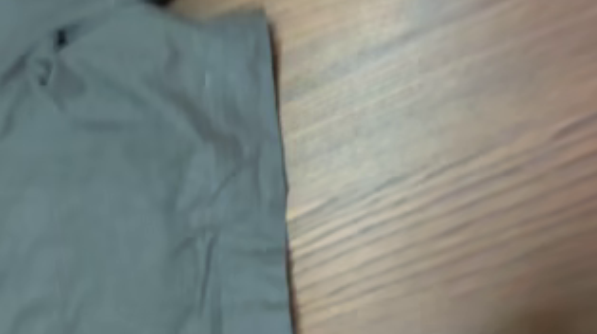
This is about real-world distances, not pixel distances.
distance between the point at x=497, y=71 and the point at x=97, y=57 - 11.5 inches
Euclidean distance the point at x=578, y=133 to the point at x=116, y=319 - 13.6 inches
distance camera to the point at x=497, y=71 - 16.8 inches
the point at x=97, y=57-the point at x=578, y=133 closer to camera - the point at x=578, y=133
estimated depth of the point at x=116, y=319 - 18.7 inches
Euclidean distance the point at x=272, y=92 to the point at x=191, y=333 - 7.5 inches
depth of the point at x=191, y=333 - 18.2 inches
